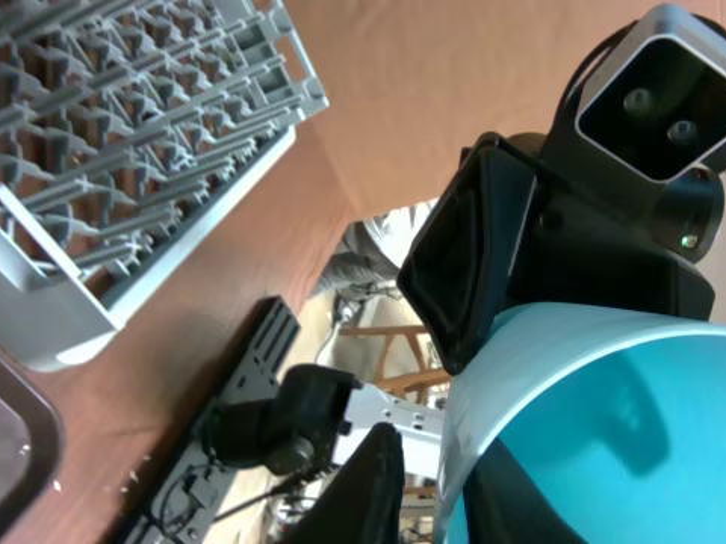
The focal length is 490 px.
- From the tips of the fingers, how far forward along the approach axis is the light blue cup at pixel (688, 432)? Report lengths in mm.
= 27
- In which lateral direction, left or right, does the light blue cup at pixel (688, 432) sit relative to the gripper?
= right
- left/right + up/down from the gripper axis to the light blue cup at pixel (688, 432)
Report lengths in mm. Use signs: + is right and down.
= [70, 23]
